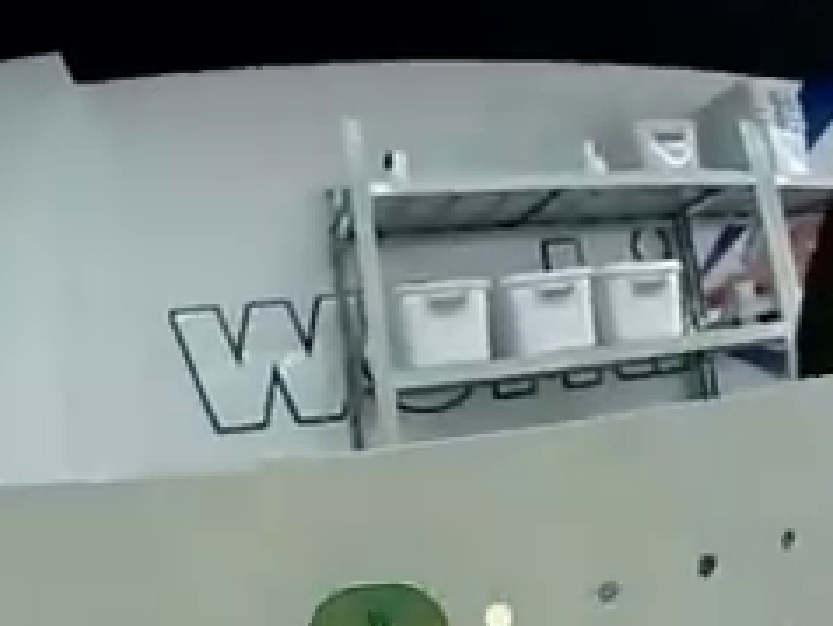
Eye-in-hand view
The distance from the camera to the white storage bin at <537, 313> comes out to 86.1 in.
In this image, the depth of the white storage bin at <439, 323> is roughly 82.9 in.
